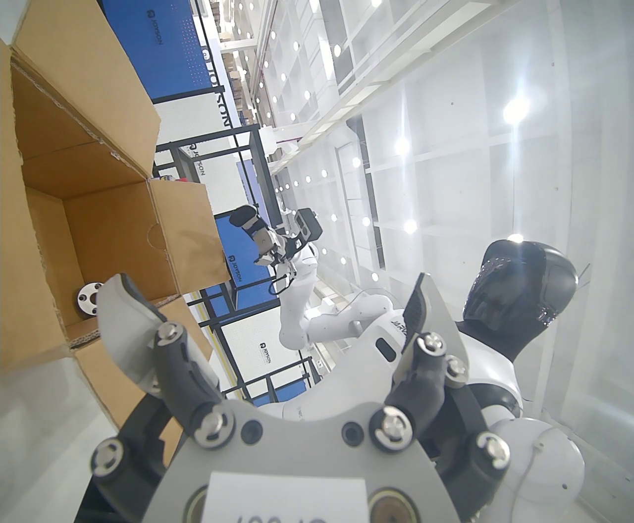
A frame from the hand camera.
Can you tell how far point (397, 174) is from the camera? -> ~4.18 metres
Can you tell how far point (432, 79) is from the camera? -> ~3.04 metres
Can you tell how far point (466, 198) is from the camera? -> ~3.13 metres
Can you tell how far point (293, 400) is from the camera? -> ~0.54 metres
